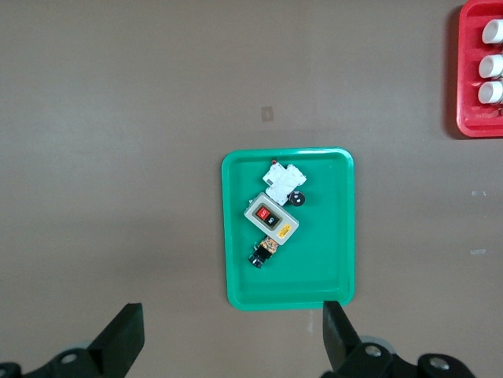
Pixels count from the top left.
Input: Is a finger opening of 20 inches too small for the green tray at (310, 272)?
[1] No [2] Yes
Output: 1
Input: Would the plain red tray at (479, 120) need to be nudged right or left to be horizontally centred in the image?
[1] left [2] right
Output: 1
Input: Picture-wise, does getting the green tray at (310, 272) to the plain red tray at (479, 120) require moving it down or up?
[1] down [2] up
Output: 2
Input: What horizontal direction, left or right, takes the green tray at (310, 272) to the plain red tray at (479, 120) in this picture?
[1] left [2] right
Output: 2
